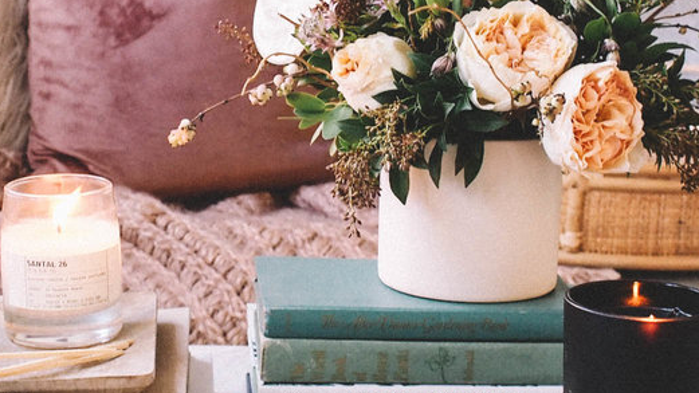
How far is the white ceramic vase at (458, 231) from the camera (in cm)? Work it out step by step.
Endpoints: (378, 221), (560, 221)
True size: about 12.5 cm
Size in pixels = 560 - 378 = 182 px
Focal length: about 1230 px
Distance from the camera = focal length * true size / size in pixels = 1230 * 12.5 / 182 = 84.5 cm
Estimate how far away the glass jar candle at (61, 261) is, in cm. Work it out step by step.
Endpoints: (60, 173), (60, 348)
True size: about 11.9 cm
Size in pixels = 348 - 173 = 175 px
Distance from the camera = focal length * true size / size in pixels = 1230 * 11.9 / 175 = 83.6 cm
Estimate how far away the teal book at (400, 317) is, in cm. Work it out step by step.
Endpoints: (255, 296), (563, 301)
True size: about 20.5 cm
Size in pixels = sqrt((563 - 255)^2 + (301 - 296)^2) = 308 px
Distance from the camera = focal length * true size / size in pixels = 1230 * 20.5 / 308 = 81.9 cm
